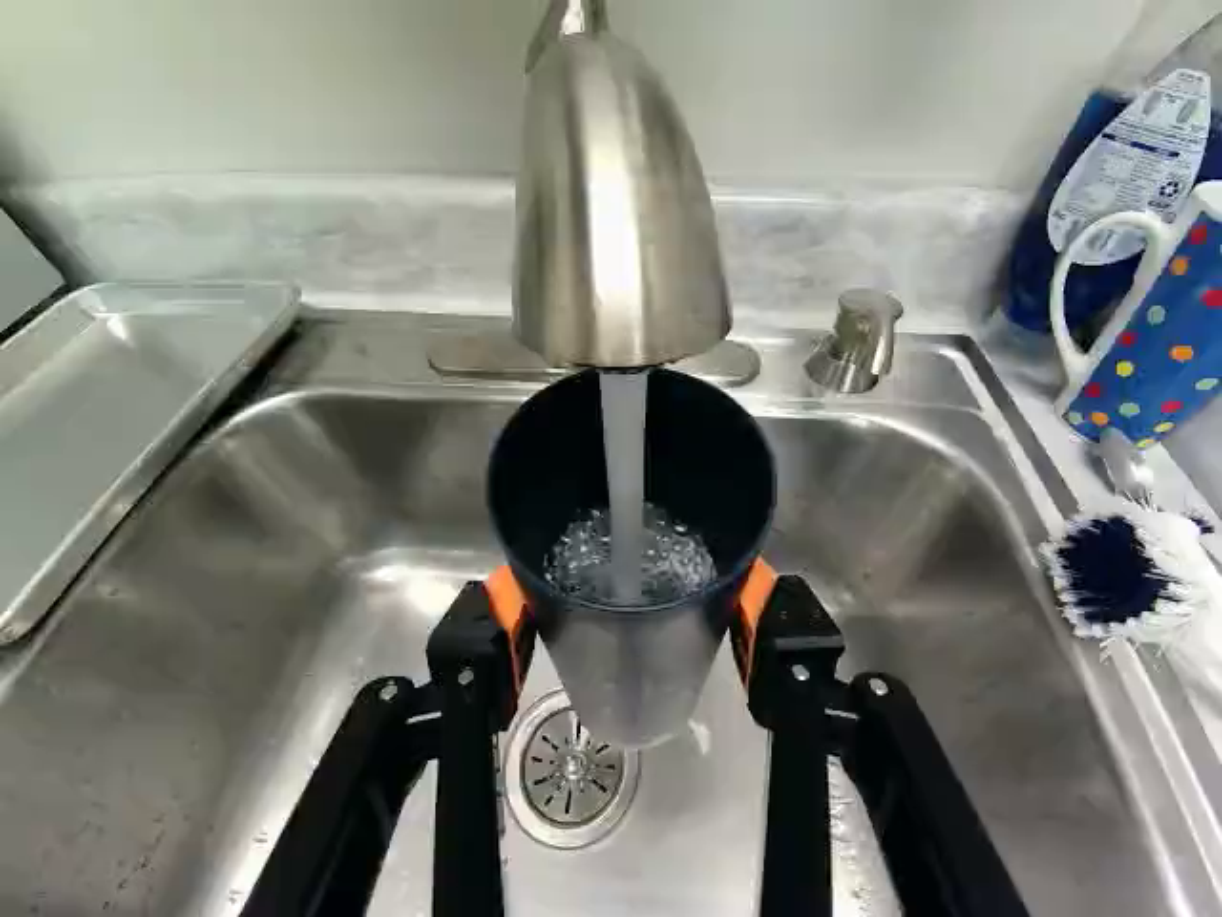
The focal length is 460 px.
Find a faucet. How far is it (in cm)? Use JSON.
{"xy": [615, 213], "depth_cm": 9.5}
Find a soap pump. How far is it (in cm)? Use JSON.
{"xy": [858, 342], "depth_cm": 31.7}
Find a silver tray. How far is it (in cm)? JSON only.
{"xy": [144, 392], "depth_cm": 34.6}
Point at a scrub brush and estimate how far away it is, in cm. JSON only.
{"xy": [1125, 570], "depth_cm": 20.4}
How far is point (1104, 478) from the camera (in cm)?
28.8
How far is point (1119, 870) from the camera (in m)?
0.183
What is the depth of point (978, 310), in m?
0.383
